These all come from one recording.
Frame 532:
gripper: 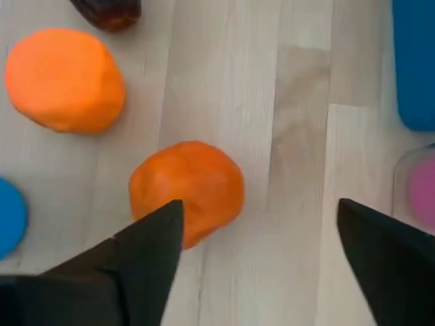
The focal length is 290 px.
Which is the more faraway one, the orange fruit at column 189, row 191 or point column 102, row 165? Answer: Point column 102, row 165.
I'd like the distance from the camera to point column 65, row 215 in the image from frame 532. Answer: 0.239 metres.
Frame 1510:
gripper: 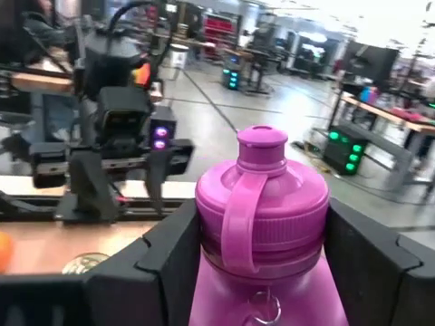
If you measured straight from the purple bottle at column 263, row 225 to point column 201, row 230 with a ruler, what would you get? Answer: 0.020 metres.
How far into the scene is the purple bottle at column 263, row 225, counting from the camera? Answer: 0.090 metres.
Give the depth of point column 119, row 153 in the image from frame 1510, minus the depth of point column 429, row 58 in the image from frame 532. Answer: 0.137 metres.
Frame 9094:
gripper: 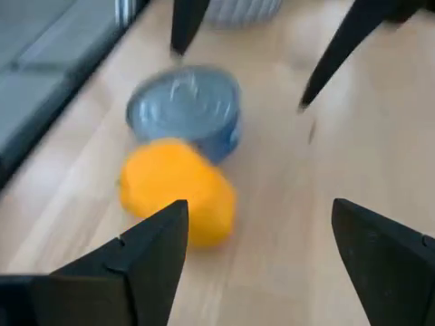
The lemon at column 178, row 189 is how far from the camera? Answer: 0.155 metres.
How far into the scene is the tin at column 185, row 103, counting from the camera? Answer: 0.224 metres.
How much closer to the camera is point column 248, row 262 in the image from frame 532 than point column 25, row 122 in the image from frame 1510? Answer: 1.765 metres.
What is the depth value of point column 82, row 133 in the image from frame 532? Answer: 0.222 metres.
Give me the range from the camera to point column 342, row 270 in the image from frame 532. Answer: 0.236 metres.
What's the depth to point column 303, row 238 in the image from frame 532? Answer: 0.239 metres.
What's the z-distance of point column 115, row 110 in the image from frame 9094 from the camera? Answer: 0.282 metres.
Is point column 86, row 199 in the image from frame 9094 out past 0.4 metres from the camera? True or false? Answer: False.
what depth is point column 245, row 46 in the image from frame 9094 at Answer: 0.318 metres.
